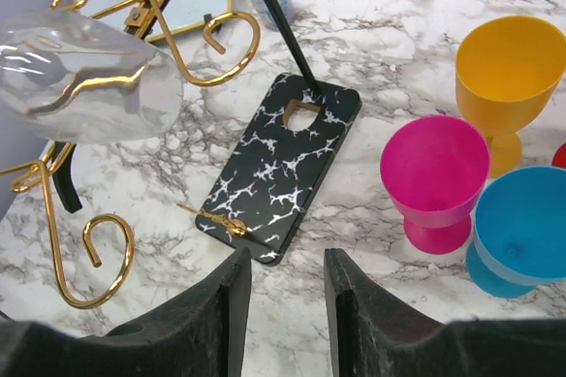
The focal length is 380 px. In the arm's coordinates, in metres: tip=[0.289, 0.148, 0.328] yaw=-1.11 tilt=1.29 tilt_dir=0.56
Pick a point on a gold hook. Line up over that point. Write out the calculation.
Gold hook: at (76, 302)
Where the gripper would land: (386, 325)
Error right in the image ≈ -0.135 m
Error up in the image ≈ -0.007 m, ignoring height (the point only appears above the landing spot because of the viewpoint)
Image right, in the arm's axes = (cos(yaw), sin(yaw)) = (cos(-1.11), sin(-1.11)) = (0.445, -0.896)
Image up, in the arm's axes = (-sin(yaw), cos(yaw)) = (0.896, 0.445)
Move = error right × image right + error up × image up = -0.135 × (0.445, -0.896) + (-0.007) × (0.896, 0.445) = (-0.066, 0.118) m
New position = tip + move = (0.289, 0.148) + (-0.066, 0.118) = (0.223, 0.266) m
Distance to move = √((-0.066)² + 0.118²) = 0.135 m
Already lined up (within 0.02 m)? 0.135 ≥ 0.02, so no
